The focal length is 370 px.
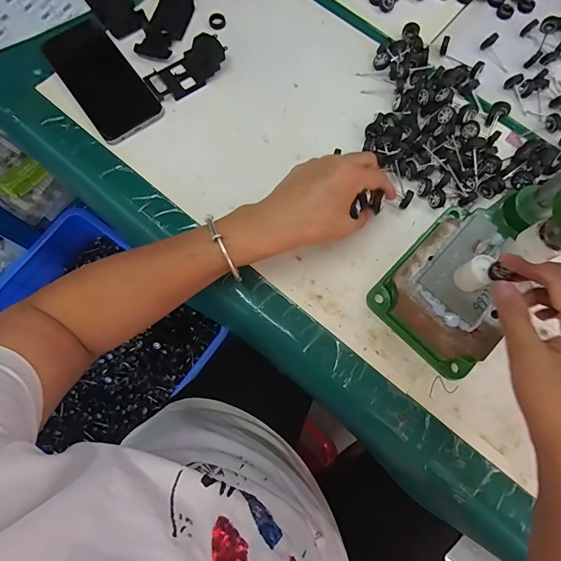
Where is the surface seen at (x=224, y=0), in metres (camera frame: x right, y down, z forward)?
(-0.070, -0.353, 0.472)

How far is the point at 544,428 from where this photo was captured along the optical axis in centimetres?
25.0

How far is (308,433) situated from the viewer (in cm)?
89.6

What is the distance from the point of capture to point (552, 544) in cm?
24.2

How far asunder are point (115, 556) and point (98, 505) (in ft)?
0.089

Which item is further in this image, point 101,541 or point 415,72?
point 415,72

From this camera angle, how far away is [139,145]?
1.359 feet

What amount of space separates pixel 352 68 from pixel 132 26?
0.273m

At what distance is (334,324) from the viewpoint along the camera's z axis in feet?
1.215

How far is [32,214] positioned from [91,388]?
18.17 inches

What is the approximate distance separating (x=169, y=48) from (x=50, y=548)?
1.573ft

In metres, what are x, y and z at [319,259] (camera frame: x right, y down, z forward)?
(0.040, -0.022, 0.388)

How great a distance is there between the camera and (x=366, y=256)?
0.388 meters

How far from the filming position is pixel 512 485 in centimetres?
33.5

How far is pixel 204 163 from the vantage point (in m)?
0.414

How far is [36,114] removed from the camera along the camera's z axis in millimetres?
424

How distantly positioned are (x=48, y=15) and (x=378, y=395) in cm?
58.2

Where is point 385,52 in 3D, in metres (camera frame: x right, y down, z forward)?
(0.125, -0.270, 0.444)

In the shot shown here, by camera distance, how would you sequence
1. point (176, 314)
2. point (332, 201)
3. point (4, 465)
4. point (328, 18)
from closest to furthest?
1. point (4, 465)
2. point (332, 201)
3. point (328, 18)
4. point (176, 314)

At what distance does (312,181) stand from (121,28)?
34.3 centimetres

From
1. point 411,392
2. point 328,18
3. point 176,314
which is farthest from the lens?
point 176,314

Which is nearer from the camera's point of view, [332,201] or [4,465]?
[4,465]

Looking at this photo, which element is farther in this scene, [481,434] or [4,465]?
[481,434]
